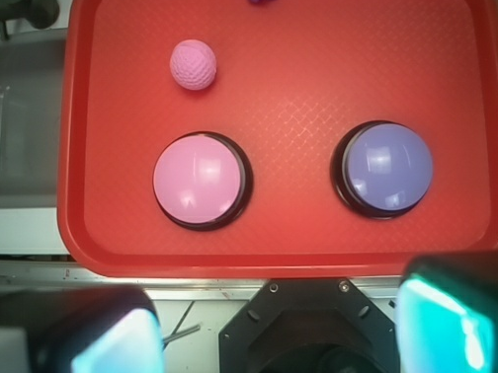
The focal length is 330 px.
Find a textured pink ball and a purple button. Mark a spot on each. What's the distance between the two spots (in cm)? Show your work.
Textured pink ball: pixel (195, 65), depth ≈ 27.9 cm
Purple button: pixel (386, 166), depth ≈ 27.0 cm
Gap in the image plane ≈ 18.4 cm
Depth gap = 27.9 - 27.0 = 0.9 cm
Distance = √(gap in the image plane² + depth gap²) = √(18.4² + 0.9²) = 18.4 cm
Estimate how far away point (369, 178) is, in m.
0.27
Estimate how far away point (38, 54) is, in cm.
30.5
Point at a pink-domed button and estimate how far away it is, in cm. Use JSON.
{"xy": [201, 180], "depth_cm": 26.6}
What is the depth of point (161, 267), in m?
0.28
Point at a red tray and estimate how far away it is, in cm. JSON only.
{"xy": [476, 96], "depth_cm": 30.7}
